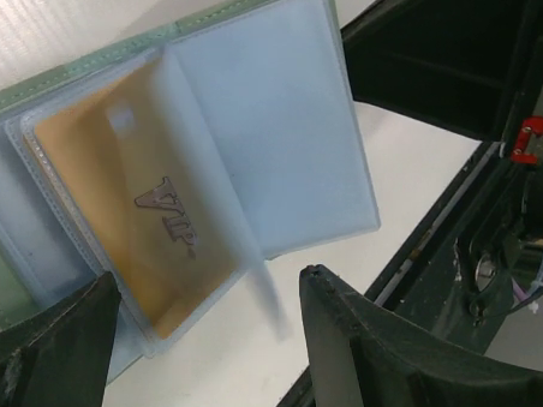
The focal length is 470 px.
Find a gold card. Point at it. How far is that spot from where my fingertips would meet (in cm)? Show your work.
Where the fingertips would meet: pixel (212, 276), depth ≈ 14.9 cm
Gold card: pixel (115, 157), depth ≈ 14.0 cm
Ahead = object depth - fingertip depth = 14.0 - 14.9 = -0.9 cm
Right of the fingertips ≈ -2.8 cm
Down from the fingertips ≈ -3.6 cm
Total distance = √(ahead² + right² + down²) = √((-0.9)² + (-2.8)² + (-3.6)²) = 4.6 cm
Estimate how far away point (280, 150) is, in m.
0.173
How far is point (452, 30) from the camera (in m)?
0.157
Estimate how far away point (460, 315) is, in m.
0.348
